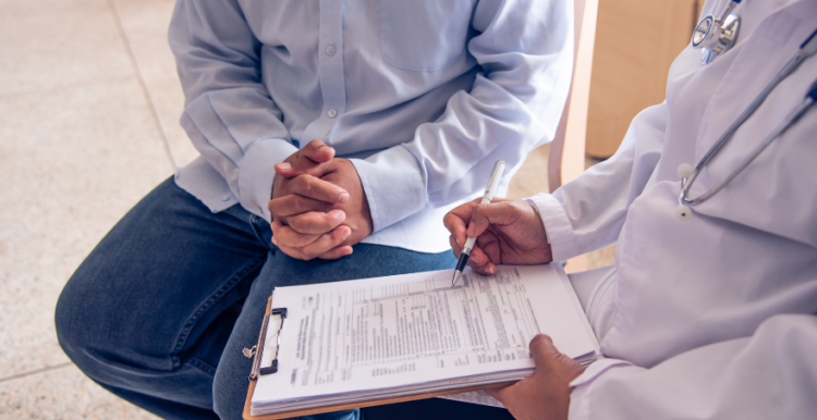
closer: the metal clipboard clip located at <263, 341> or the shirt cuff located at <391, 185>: The metal clipboard clip.
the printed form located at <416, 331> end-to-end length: 28 cm.
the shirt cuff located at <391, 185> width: 7 cm.
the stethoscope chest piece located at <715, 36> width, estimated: 4 cm.
